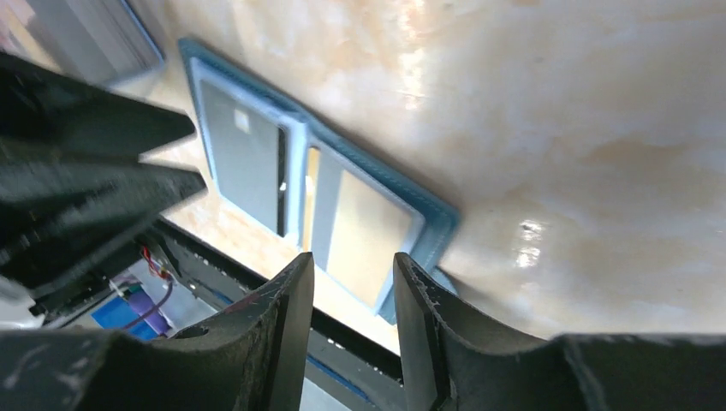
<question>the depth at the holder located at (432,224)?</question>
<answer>About 14.3 cm.</answer>
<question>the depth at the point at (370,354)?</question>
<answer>About 28.4 cm.</answer>
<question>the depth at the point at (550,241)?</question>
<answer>About 12.4 cm.</answer>
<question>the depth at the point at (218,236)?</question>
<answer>About 33.3 cm.</answer>
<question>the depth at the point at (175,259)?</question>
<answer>About 48.6 cm.</answer>
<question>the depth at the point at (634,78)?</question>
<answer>About 8.4 cm.</answer>
